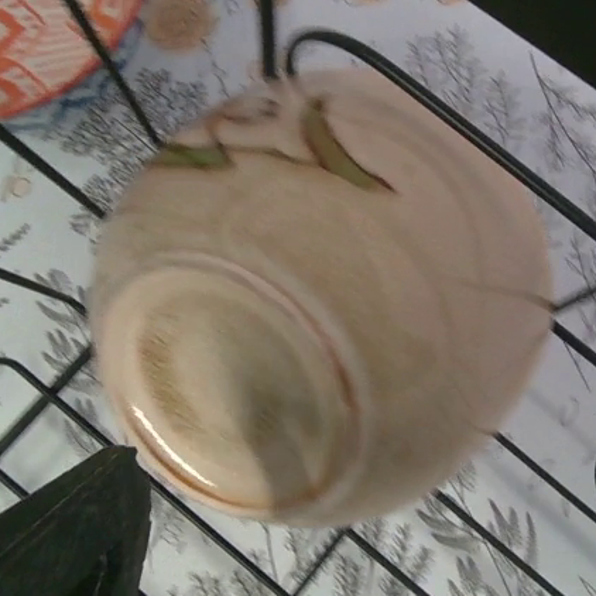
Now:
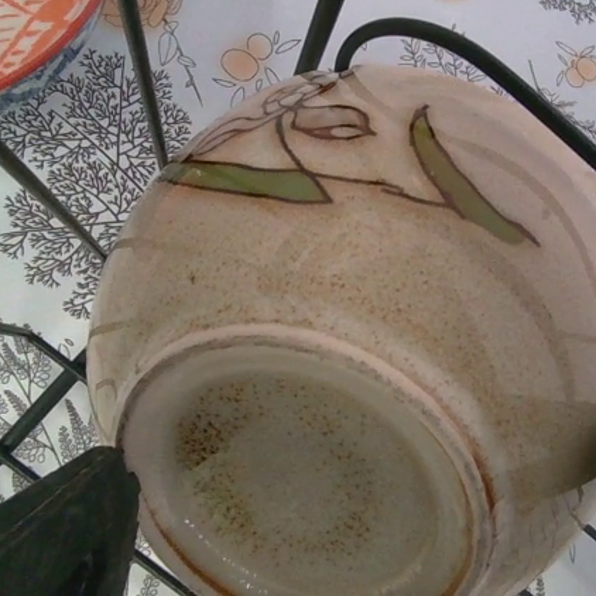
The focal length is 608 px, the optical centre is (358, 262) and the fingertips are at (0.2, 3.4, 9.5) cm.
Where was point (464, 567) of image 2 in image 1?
[334, 453]
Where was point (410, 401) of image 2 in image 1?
[275, 305]
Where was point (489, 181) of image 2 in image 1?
[359, 145]
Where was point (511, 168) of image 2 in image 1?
[388, 135]
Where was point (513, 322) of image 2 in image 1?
[360, 247]
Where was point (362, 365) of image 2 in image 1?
[242, 279]
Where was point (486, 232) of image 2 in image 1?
[347, 182]
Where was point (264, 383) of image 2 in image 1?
[189, 301]
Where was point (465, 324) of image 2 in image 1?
[321, 248]
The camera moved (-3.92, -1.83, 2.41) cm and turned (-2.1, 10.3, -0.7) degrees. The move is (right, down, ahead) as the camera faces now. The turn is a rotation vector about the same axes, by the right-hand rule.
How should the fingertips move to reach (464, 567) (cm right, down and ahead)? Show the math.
Match in image 1: (334, 453)
Lens distortion: small
Without the rotation = (334, 453) rotated by (2.1, -10.3, 0.7) degrees = (221, 432)
Parallax in x = 221 - 464 = -243 px
Pixels from centre = 221 - 358 = -137 px
Depth = (focal length × move right - pixels from centre × move ahead) / parallax = (608 × (-3.92) - (-137) × 2.41) / (-243) = (-2383.36 - (-330.17)) / (-243) = -2053.19 / (-243) = 8.4 cm
Right of the camera = (x - centre x) × depth / focal length = (464 - 358) × 8.4 / 608 = 1.5 cm
Down from the camera = (y - centre y) × depth / focal length = (567 - 262) × 8.4 / 608 = 4.2 cm
From the fingertips = (right, down, depth) - fingertips = (1.5, 4.2, 8.4) - (0.2, 3.4, 9.5) = (1.3, 0.8, -1.1) cm
Would closing now pinch that exact spot? yes
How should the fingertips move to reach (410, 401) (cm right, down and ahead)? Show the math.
Match in image 1: (275, 305)
Lens distortion: small
Without the rotation = (275, 305) rotated by (2.1, -10.3, 0.7) degrees = (159, 282)
Parallax in x = 159 - 410 = -251 px
Pixels from centre = 159 - 358 = -199 px
Depth = (focal length × move right - pixels from centre × move ahead) / parallax = (608 × (-3.92) - (-199) × 2.41) / (-251) = (-2383.36 - (-479.59)) / (-251) = -1903.77 / (-251) = 7.6 cm
Right of the camera = (x - centre x) × depth / focal length = (410 - 358) × 7.6 / 608 = 0.7 cm
Down from the camera = (y - centre y) × depth / focal length = (401 - 262) × 7.6 / 608 = 1.7 cm
From the fingertips = (right, down, depth) - fingertips = (0.7, 1.7, 7.6) - (0.2, 3.4, 9.5) = (0.5, -1.7, -1.9) cm
Would closing now pinch that exact spot? no
